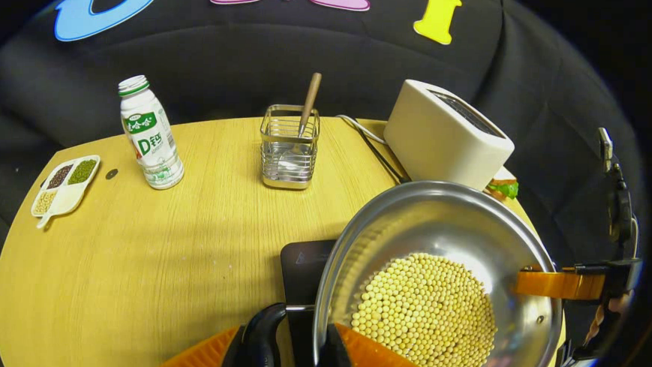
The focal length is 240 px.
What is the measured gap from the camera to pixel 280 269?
251mm

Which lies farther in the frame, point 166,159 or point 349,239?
point 166,159

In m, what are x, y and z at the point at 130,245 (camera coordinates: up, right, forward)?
(-0.085, -0.258, 0.232)

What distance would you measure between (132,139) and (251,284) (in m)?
0.265

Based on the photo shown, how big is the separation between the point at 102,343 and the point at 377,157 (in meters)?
0.548

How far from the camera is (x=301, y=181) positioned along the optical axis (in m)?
0.337

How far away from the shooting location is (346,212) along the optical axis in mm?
335

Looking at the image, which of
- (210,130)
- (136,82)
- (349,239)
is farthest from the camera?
(210,130)

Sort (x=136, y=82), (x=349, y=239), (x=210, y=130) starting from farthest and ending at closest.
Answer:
(x=210, y=130)
(x=136, y=82)
(x=349, y=239)

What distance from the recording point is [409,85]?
1.228 ft

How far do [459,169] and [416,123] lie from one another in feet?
0.394

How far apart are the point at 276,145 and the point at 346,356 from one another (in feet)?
0.911

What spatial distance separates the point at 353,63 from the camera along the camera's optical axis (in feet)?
1.782

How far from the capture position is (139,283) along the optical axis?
0.646ft

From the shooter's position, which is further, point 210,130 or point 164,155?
point 210,130

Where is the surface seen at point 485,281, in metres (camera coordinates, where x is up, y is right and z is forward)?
(-0.122, 0.207, 0.229)

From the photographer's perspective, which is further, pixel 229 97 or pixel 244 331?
pixel 229 97

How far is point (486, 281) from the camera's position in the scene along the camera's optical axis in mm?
228

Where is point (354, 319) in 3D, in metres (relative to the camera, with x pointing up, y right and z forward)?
(-0.128, 0.029, 0.172)

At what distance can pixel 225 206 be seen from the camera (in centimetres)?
31.1

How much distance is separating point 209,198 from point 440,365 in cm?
37.4

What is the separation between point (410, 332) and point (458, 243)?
0.131 metres

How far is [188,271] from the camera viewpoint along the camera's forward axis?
0.227m
